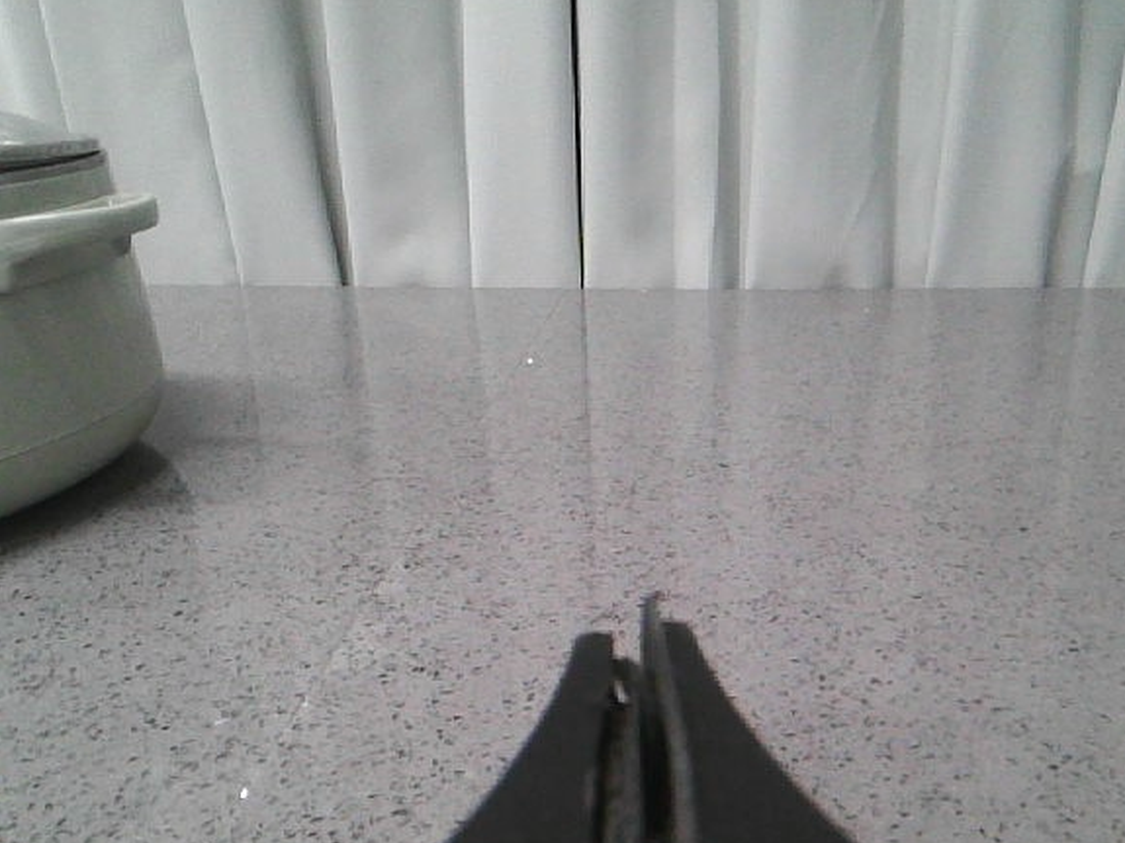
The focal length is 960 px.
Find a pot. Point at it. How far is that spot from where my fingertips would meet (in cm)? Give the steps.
Where the fingertips would meet: pixel (642, 703), depth: about 11.7 cm
Pot: pixel (57, 325), depth: about 36.8 cm
Forward = object depth - fingertip depth = 36.8 - 11.7 = 25.1 cm
Right of the fingertips: about -21.5 cm
Down from the fingertips: about -7.5 cm
Distance = sqrt(forward^2 + right^2 + down^2) = sqrt(25.1^2 + (-21.5)^2 + (-7.5)^2) = 33.9 cm
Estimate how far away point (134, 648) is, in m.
0.31
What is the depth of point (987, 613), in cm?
31.9
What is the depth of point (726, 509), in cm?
39.5
